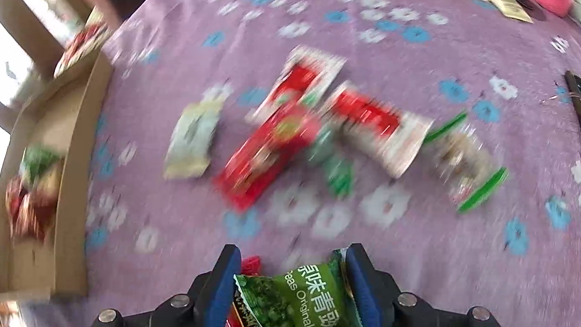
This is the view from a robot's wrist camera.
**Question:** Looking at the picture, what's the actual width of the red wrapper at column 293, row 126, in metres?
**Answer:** 0.025 metres

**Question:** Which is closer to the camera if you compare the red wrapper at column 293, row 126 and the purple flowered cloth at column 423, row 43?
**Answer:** The red wrapper

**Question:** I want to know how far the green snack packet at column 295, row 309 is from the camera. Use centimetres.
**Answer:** 10.0 centimetres

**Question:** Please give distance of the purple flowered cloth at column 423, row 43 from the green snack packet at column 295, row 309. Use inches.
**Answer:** 8.4 inches

